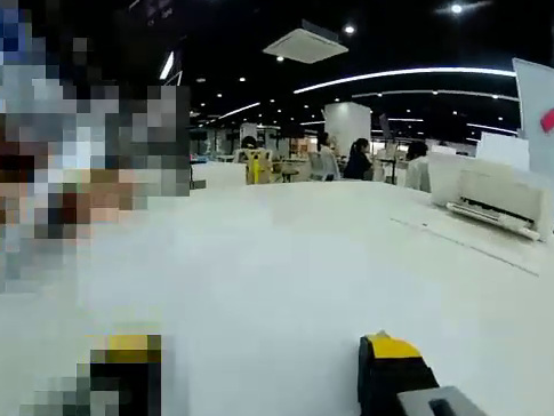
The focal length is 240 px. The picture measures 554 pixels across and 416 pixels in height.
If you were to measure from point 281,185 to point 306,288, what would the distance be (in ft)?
1.892

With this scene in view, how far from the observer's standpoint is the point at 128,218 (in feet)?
1.105

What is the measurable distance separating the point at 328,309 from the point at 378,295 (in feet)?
0.150

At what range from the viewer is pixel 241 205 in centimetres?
44.3

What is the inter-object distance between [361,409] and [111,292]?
0.177 meters

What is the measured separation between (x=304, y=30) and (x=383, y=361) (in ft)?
11.164

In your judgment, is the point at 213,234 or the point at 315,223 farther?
the point at 315,223

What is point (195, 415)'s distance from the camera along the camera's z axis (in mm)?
64

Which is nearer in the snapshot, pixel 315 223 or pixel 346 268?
pixel 346 268

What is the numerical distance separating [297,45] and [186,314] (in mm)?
3727

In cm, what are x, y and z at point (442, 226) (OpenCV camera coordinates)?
(30.2, 2.6, 36.2)

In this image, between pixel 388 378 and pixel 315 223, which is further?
pixel 315 223

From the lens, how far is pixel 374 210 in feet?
1.467

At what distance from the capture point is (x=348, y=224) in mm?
348

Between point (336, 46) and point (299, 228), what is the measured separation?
3.567 meters

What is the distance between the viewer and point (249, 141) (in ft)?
9.395

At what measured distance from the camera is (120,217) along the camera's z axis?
13.55 inches

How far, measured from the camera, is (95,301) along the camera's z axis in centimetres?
12.6

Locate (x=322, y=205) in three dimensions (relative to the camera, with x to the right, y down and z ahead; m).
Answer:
(0.091, -0.006, 0.475)

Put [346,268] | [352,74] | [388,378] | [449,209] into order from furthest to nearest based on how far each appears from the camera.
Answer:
[352,74]
[449,209]
[346,268]
[388,378]

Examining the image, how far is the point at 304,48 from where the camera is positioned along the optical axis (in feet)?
9.905

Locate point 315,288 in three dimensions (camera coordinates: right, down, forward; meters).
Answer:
(0.030, 0.059, 0.171)

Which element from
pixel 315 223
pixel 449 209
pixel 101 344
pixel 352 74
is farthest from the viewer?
pixel 352 74
